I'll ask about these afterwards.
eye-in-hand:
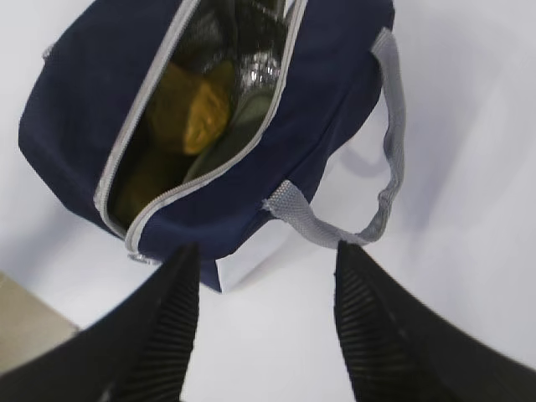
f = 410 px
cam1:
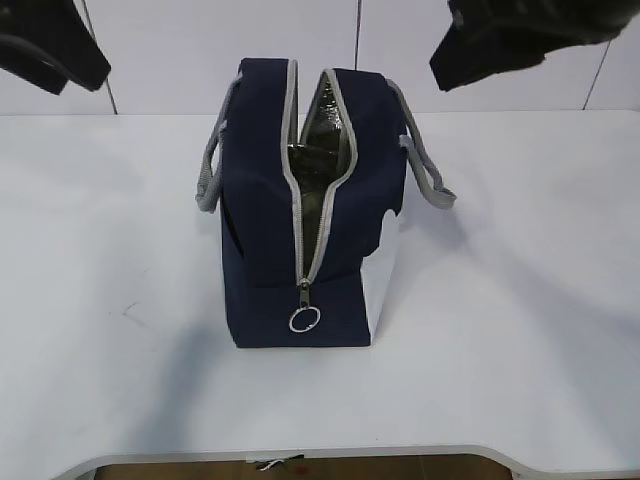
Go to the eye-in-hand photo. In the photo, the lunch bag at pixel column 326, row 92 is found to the right of the gripper.
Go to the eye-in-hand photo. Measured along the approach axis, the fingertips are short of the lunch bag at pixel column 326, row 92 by 137 millimetres.
